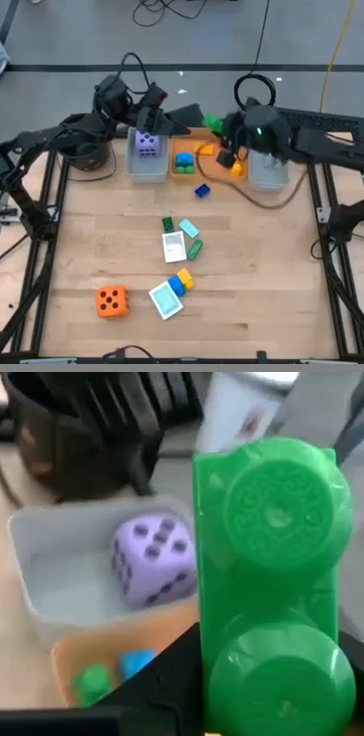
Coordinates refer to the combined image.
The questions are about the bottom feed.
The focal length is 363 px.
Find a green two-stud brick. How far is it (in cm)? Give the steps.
Location: (273, 596)
Opposite edges: (199, 604), (336, 598)
Span in pixels = √((336 − 199)² + (604 − 598)²) = 137 px
Real span ≈ 3.0 cm
Depth = focal length × real span / span in pixels = 363 × 3.0 / 137 = 7.9 cm
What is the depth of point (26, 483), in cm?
48.7
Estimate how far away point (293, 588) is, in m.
0.077
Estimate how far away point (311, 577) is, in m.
0.074
